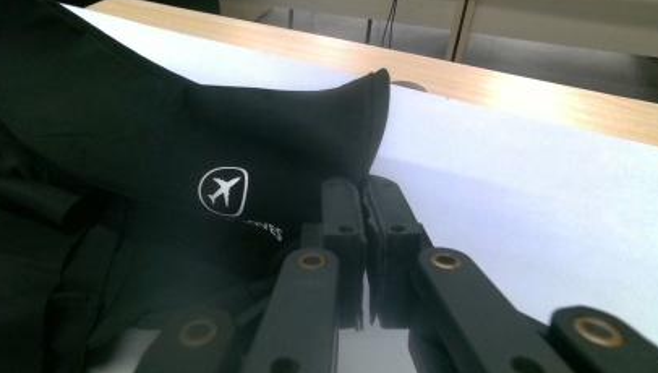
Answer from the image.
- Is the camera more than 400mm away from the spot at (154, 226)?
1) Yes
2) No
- 2
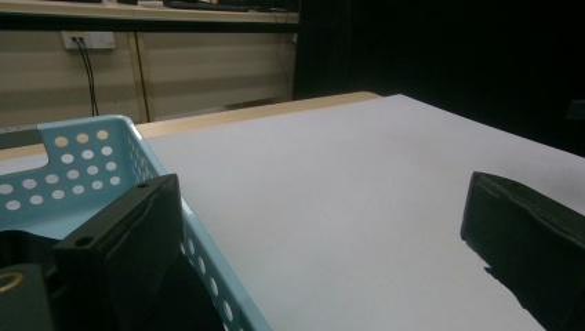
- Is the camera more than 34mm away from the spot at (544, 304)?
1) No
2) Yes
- 2
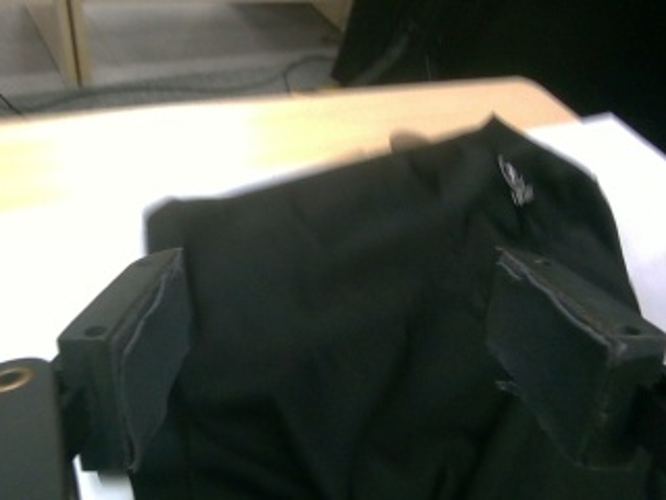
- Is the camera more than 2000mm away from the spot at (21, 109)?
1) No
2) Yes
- 1
